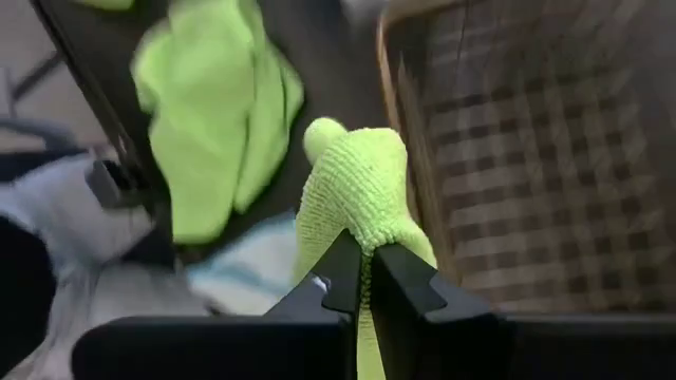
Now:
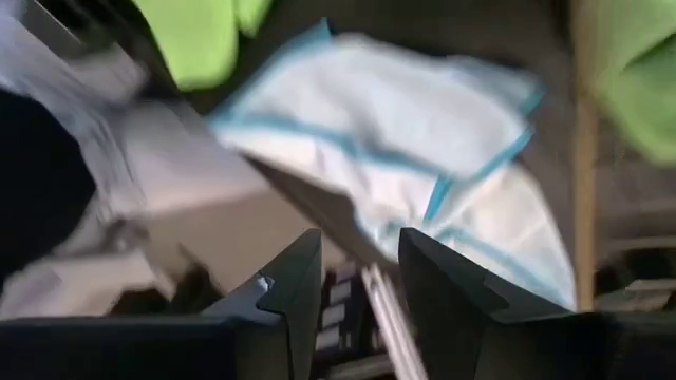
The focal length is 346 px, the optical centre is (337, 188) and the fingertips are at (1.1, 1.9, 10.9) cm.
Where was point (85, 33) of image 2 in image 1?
[126, 194]
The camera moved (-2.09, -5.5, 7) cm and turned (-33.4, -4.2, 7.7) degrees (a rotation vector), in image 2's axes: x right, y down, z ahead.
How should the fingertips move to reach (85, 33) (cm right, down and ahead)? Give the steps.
Same point in image 1: (126, 194)
Lens distortion: small
With the camera's turn undone = (126, 194) rotated by (33.4, 4.2, -7.7) degrees = (120, 7)
Disparity in x = 120 − 85 = 35 px
Pixels from centre = 120 − 337 = -217 px
Depth = (focal length × move right − pixels from centre × move ahead) ÷ disparity = (346 × (-2.09) − (-217) × 7) ÷ 35 = (-723.14 − (-1519)) ÷ 35 = 795.86 ÷ 35 = 22.7 cm
Right of the camera ≈ -16.8 cm
Down from the camera ≈ -10.4 cm
From the fingertips = (right, down, depth) − fingertips = (-16.8, -10.4, 22.7) − (1.1, 1.9, 10.9) = (-17.9, -12.3, 11.8) cm
If I closed now, would that point be between the fingertips? no
